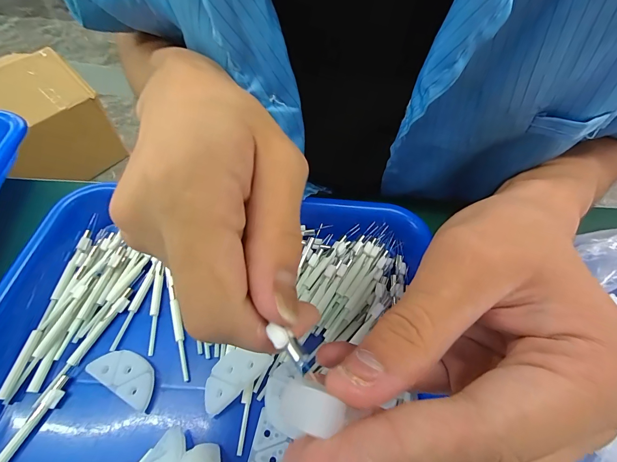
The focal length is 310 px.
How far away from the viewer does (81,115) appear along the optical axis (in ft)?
3.210

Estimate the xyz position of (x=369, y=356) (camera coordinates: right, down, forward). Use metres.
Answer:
(0.018, 0.036, 0.091)

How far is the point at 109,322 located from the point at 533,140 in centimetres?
27.2

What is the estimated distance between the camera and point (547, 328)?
92 millimetres

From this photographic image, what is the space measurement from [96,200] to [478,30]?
9.48 inches

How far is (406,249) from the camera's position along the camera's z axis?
211 mm

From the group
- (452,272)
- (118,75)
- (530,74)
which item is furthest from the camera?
(118,75)

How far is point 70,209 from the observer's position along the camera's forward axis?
0.205 meters

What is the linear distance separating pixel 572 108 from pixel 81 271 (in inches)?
11.65

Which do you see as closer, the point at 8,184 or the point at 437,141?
the point at 437,141

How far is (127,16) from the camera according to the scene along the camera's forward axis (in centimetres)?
20.8

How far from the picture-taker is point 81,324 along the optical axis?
18.1cm

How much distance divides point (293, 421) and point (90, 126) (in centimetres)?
121.9

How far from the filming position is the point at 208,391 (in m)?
0.161

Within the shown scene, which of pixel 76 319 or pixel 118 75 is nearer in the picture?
pixel 76 319

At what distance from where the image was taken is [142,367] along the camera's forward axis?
168 mm

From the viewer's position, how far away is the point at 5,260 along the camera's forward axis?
0.216 metres

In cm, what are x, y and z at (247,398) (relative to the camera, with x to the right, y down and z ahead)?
(-3.2, 8.9, 16.6)

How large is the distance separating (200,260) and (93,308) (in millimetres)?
138

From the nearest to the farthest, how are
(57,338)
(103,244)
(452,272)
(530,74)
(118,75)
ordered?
(452,272)
(530,74)
(57,338)
(103,244)
(118,75)

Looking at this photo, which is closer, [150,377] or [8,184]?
[150,377]

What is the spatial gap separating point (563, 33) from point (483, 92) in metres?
0.038

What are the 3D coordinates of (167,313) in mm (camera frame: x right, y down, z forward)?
(-85, 50, 189)
